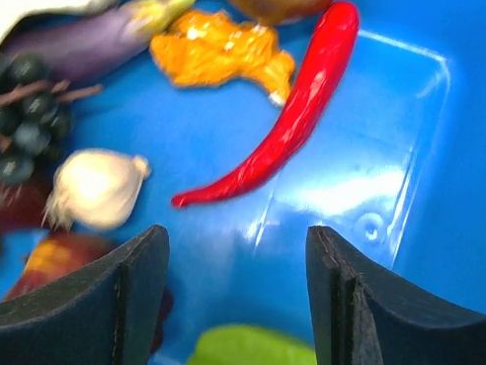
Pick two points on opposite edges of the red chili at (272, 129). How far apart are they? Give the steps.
True span ~ 13.7 cm
Edge pixels: (213, 202), (360, 22)
Span in the image = sqrt((360 - 213)**2 + (202 - 22)**2) = 232 px
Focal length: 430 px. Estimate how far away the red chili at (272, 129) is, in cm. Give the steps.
Depth = focal length * true span / span in the image = 430 * 13.7 / 232 = 25.4 cm
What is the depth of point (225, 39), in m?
0.259
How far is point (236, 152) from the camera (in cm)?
26.9
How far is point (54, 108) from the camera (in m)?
0.229
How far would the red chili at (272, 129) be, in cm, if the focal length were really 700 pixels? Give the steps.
Depth = focal length * true span / span in the image = 700 * 13.7 / 232 = 41.3 cm
